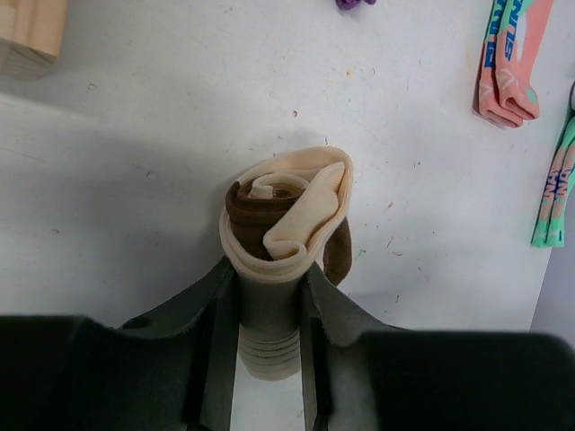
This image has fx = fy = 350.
Q: Which of the point at (x=17, y=151) and the point at (x=512, y=159) is at the greater distance from the camera?
A: For the point at (x=17, y=151) versus the point at (x=512, y=159), the deeper object is the point at (x=512, y=159).
Q: Estimate depth: the point at (x=35, y=152).
A: The distance from the camera to the point at (x=35, y=152) is 10.7 cm.
Q: Depth estimate for the point at (x=239, y=32), please.
A: In this image, the depth of the point at (x=239, y=32) is roughly 14.3 cm.
